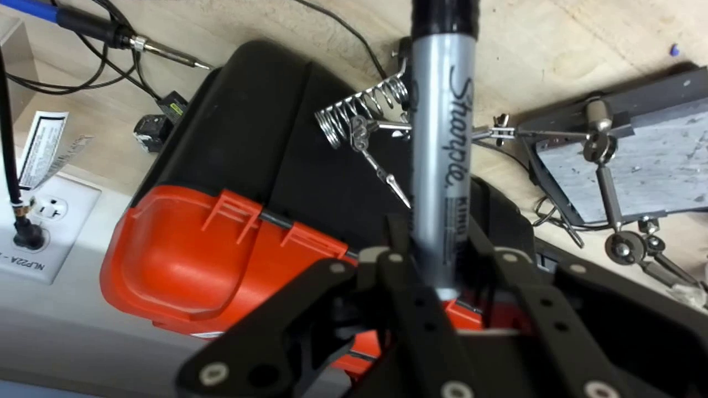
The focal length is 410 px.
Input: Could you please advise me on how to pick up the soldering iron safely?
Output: Hold it only by its blue handle and keep clear of the metal tip, which may be hot.
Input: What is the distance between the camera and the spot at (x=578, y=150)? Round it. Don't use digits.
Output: thirty-six centimetres
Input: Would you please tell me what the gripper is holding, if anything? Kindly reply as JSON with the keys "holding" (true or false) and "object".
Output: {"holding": true, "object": "silver and black Sharpie marker"}
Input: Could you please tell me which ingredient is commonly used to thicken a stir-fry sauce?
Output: Cornstarch mixed with water
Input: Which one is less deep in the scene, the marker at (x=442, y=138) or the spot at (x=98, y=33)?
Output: the marker at (x=442, y=138)
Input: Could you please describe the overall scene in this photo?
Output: The photo looks down on a light wooden work surface with a black and orange-red toolbox, a soldering iron with a blue handle, and a metal stand with jointed arms, clips and a coiled spring. A black gripper is in the foreground with a silver and black marker upright between its fingers. A white wall outlet with a plug in it is visible at the left.
